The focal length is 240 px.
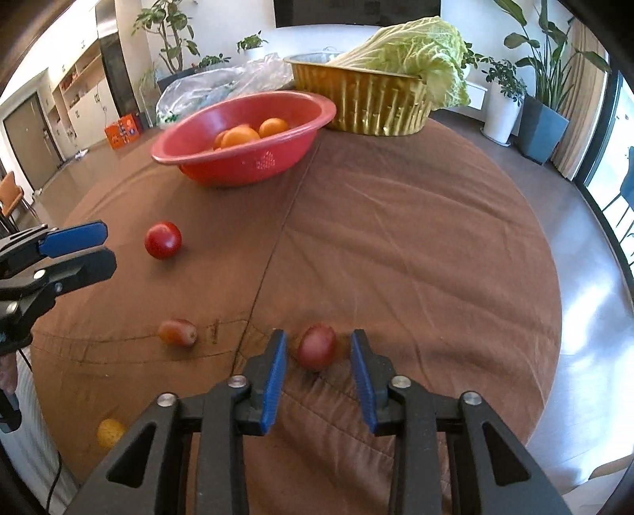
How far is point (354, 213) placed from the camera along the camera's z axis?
0.187 metres

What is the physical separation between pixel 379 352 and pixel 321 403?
4.1cm

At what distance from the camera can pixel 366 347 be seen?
0.104m

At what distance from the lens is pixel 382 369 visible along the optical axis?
8.8cm

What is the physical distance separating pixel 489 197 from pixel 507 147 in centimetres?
203.8

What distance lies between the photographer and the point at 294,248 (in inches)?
6.64

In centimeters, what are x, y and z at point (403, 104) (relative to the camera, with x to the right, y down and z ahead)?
(10.5, -20.9, 23.1)

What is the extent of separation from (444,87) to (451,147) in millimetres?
111

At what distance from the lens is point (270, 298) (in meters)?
0.147

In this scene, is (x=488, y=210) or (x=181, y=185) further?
(x=181, y=185)

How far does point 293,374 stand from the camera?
119 mm

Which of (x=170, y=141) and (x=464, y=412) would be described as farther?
(x=170, y=141)

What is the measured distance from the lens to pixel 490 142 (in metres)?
1.352

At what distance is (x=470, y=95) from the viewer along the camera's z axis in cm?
117.2

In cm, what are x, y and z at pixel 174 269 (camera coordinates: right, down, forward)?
(-11.0, -0.4, 16.3)

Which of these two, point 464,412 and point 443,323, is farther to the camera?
point 443,323

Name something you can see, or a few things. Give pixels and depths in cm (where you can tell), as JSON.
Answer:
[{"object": "small yellow fruit", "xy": [111, 433]}, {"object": "pale red oval fruit", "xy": [177, 333], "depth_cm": 12.1}, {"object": "red bowl", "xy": [277, 159], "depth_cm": 18.9}, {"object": "round red tomato", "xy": [163, 240], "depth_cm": 15.4}, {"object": "dark red oval fruit", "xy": [317, 347], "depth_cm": 11.4}]

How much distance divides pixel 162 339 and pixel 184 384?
3.1cm
